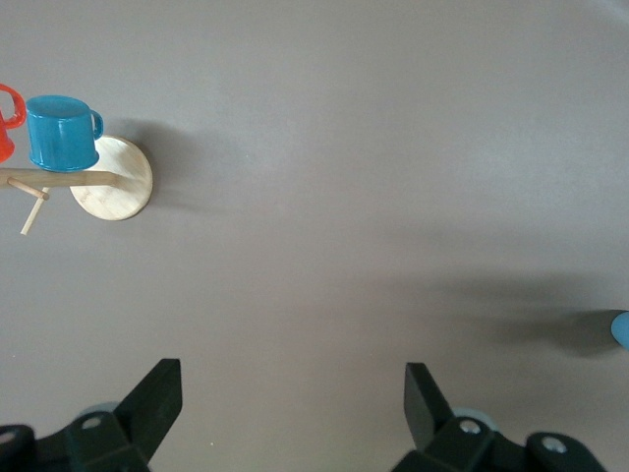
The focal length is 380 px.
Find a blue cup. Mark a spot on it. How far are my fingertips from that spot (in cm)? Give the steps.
Where the fingertips would meet: at (293, 384), depth ≈ 16.4 cm
Blue cup: at (62, 130), depth ≈ 42.8 cm
Ahead = object depth - fingertip depth = 42.8 - 16.4 = 26.4 cm
Right of the fingertips ≈ -27.9 cm
Down from the fingertips ≈ -18.7 cm
Total distance = √(ahead² + right² + down²) = √(26.4² + (-27.9)² + (-18.7)²) = 42.7 cm
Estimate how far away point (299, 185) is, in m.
0.59
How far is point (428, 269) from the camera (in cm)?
60.3
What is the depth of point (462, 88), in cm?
55.7
